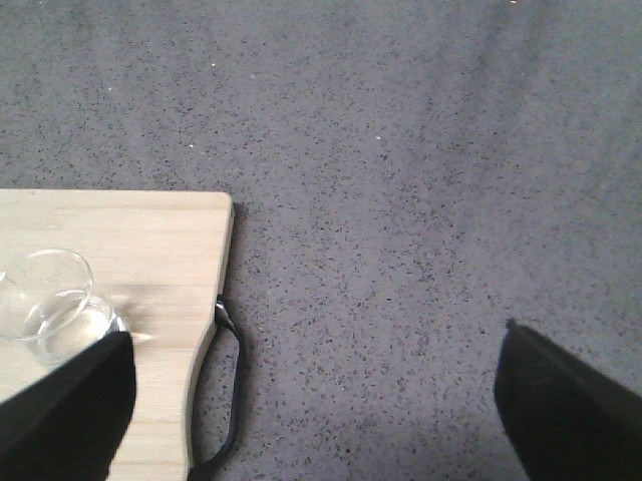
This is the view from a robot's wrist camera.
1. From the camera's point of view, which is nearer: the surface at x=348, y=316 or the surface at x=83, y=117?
the surface at x=348, y=316
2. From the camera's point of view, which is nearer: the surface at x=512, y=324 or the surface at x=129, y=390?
the surface at x=129, y=390
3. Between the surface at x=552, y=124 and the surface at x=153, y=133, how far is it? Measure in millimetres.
335 mm
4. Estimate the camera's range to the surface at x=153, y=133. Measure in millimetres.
411 mm
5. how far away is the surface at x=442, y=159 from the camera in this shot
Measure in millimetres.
394 mm
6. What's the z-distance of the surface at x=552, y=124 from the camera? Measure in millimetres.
420 mm
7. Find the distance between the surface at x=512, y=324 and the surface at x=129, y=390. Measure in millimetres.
262 mm
